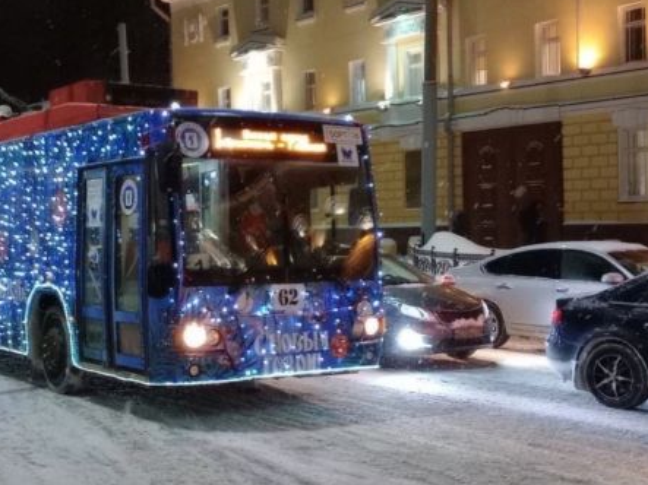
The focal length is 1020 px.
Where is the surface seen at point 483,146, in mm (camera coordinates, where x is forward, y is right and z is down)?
(33772, 5099, -3105)

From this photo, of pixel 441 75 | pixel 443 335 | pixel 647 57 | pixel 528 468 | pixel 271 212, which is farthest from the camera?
pixel 441 75

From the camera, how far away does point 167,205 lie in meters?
9.45

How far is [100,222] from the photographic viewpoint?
10.4m

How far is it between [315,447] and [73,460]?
2.00 metres

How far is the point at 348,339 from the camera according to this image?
33.3ft

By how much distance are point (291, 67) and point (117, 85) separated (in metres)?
29.1

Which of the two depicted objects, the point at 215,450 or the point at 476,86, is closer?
the point at 215,450

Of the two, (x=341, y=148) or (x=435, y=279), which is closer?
(x=341, y=148)

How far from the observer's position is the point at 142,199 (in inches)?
380

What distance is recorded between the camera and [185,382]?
9.26 metres

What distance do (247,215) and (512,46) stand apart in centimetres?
2434

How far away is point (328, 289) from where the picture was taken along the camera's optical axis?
10.1 m

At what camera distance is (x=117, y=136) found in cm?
1010

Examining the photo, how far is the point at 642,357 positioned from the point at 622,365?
0.36 meters

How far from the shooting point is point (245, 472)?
7.62m

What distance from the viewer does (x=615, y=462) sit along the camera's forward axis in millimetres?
8099

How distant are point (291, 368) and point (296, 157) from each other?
209 cm

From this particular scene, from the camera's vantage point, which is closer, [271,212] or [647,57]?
[271,212]

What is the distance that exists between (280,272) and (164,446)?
6.97 ft

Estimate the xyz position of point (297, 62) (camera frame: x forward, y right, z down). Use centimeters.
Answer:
(4057, -107, -719)

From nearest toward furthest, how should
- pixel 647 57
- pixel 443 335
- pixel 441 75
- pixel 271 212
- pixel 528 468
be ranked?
pixel 528 468 → pixel 271 212 → pixel 443 335 → pixel 647 57 → pixel 441 75

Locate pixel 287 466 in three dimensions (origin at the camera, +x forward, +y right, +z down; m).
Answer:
(7.84, -0.29, 1.72)
